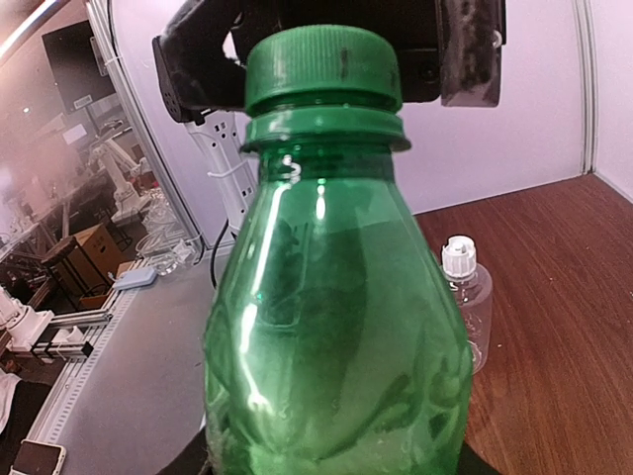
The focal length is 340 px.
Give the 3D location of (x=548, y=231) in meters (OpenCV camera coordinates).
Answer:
(0.416, -0.008, 0.519)

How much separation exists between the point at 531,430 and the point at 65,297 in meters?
3.12

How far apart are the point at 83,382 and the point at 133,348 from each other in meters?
0.14

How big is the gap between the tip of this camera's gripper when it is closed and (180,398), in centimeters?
47.3

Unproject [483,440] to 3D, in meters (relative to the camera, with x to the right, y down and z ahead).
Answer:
(0.176, 0.223, 0.288)

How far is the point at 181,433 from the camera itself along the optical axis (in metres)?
0.40

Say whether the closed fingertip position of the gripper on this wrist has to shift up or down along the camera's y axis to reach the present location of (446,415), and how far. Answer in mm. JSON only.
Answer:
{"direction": "up", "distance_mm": 20}

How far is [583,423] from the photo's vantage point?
24.9 cm

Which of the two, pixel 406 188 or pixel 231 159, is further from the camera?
pixel 406 188

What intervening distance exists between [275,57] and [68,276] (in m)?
2.98

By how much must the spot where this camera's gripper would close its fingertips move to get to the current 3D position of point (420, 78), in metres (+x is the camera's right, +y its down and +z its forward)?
(0.034, -0.111, 0.016)

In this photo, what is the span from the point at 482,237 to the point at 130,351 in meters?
0.73

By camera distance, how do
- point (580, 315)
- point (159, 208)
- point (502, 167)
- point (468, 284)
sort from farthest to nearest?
1. point (159, 208)
2. point (502, 167)
3. point (580, 315)
4. point (468, 284)

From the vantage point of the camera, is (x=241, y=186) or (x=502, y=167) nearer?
(x=241, y=186)

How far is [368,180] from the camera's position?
0.06 m

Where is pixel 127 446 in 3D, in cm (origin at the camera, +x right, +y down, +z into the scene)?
(-30.2, 32.8, 38.9)

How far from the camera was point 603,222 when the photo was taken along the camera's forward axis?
18.84 inches

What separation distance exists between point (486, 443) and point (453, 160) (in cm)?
56.5

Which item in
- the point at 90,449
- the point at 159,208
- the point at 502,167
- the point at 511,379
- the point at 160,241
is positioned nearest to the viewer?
the point at 511,379

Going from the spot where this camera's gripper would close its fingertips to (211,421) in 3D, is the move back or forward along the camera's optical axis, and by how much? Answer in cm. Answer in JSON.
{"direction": "back", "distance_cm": 3.4}

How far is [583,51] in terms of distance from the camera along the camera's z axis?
1.674 feet

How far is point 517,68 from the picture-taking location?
22.14 inches

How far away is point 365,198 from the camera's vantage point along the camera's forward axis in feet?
0.20

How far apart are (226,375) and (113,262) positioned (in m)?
3.16

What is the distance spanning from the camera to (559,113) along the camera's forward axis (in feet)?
1.97

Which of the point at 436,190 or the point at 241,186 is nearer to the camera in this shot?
the point at 241,186

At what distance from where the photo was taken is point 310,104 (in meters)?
0.06
